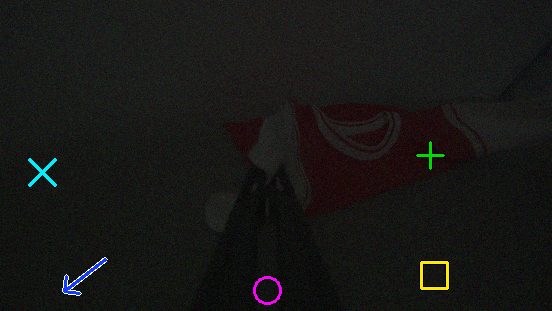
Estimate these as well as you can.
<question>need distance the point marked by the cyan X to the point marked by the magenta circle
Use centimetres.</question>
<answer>Somewhere around 26.5 centimetres.</answer>
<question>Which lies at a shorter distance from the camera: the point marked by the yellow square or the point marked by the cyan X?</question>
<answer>The point marked by the yellow square, I think.</answer>
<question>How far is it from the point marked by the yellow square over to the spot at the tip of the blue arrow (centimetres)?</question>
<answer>Close to 29.2 centimetres.</answer>
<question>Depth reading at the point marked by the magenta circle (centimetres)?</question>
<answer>Close to 15.6 centimetres.</answer>
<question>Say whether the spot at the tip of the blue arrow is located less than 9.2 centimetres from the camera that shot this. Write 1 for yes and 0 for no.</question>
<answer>0</answer>
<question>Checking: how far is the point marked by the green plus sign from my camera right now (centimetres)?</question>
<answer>I'd say 27.8 centimetres.</answer>
